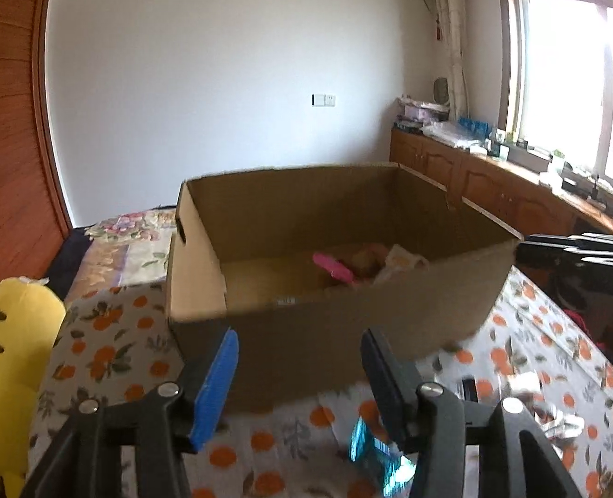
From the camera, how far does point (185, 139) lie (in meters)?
1.700

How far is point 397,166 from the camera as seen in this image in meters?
0.401

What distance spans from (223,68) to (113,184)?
109.8cm

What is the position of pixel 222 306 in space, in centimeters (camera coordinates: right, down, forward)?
(-9.0, 6.0, 29.2)

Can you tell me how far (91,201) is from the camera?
163.7 centimetres

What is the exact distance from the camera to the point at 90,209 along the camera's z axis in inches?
65.52

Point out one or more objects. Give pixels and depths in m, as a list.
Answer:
- pink packet (332, 269): 0.323 m
- orange-print cloth (274, 454): 0.175 m
- open cardboard box (335, 329): 0.172 m
- teal packet (376, 459): 0.158 m

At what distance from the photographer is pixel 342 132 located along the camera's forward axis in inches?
79.51

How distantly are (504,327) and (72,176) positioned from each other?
2349 mm

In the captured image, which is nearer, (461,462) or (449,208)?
(461,462)

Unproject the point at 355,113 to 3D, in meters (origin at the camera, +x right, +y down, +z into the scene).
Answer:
(0.370, -1.026, 1.969)

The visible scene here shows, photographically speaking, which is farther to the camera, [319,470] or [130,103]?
[130,103]

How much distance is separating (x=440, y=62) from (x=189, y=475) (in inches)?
105.82

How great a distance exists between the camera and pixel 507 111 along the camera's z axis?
139.2 cm

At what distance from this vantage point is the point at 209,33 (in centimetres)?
137.2

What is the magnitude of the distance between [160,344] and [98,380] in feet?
0.267

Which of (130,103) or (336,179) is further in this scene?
(130,103)

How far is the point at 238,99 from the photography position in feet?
5.515
